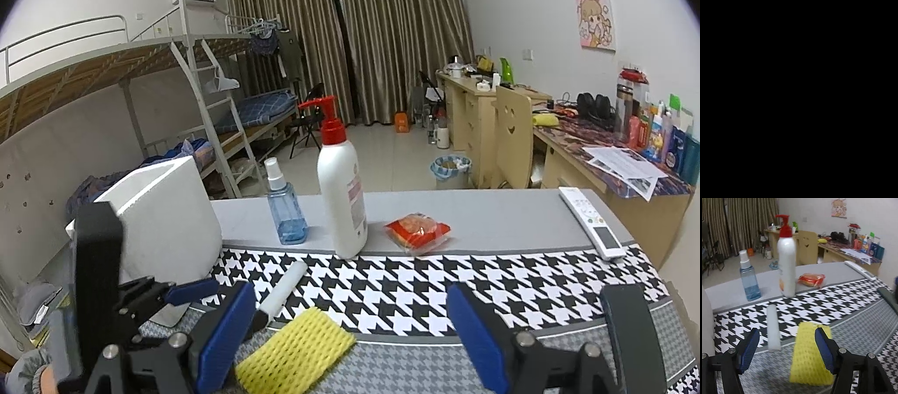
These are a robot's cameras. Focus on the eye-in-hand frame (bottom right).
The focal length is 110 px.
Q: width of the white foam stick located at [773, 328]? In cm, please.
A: 2.4
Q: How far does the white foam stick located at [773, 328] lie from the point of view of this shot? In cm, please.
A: 20.5
